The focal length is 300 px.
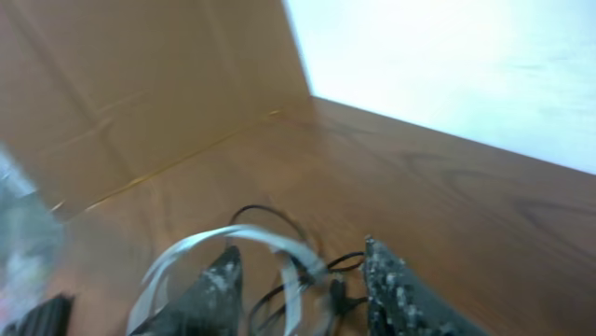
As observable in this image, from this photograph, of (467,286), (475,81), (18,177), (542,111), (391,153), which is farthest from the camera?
(18,177)

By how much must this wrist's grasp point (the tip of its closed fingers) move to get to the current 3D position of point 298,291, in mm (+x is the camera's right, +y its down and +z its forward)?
(4, 130, 302)

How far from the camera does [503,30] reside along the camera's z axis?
1.359 ft

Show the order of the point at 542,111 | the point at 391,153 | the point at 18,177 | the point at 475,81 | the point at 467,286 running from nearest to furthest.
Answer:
the point at 467,286 < the point at 542,111 < the point at 475,81 < the point at 391,153 < the point at 18,177

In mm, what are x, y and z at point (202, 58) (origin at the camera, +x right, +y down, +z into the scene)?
(-256, -299, 832)

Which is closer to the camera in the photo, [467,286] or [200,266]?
[467,286]

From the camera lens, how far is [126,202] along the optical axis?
2.586 ft

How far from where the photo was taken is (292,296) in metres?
0.393

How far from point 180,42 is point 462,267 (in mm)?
805

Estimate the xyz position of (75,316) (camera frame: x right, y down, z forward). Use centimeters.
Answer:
(-35.8, 24.5, 48.8)

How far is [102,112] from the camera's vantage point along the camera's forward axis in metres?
0.771

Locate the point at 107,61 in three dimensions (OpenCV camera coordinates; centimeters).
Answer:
(-46.4, -26.0, 74.0)

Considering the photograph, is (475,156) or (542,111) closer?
(542,111)

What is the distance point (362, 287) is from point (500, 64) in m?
0.375

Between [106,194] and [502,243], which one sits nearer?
[502,243]

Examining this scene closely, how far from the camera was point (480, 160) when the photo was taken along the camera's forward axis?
1.637 feet

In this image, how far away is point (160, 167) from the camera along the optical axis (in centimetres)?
87.7

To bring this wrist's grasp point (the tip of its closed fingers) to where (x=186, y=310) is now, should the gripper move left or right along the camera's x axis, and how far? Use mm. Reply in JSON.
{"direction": "left", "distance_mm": 22}

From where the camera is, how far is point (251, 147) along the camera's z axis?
82.1cm

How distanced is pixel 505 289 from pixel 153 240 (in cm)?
58.1

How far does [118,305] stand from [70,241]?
0.341m

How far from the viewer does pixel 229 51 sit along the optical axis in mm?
859

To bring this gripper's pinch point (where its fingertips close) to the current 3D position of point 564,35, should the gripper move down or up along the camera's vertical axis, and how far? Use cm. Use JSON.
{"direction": "up", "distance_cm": 19.2}

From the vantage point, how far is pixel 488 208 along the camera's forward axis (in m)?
0.412

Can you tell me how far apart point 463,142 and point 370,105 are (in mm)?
266

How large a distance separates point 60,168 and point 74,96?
19.2cm

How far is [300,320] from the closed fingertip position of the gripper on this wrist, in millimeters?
307
